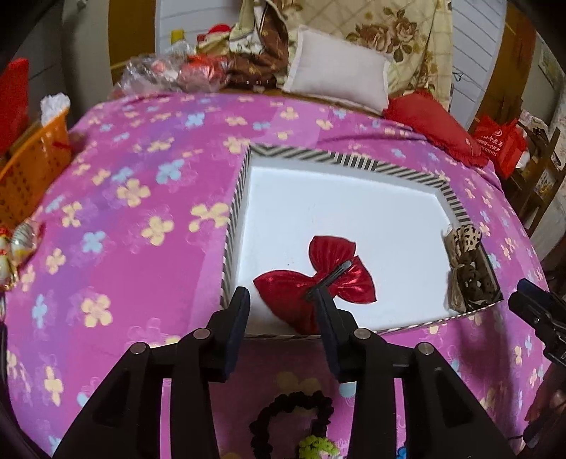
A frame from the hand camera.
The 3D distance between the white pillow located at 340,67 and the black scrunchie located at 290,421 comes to 93 cm.
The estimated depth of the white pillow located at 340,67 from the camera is 60 cm.
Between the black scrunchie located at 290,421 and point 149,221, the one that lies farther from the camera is point 149,221.
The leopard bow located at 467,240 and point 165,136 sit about 52 cm from each other.
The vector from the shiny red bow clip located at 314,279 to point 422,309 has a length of 13 cm.
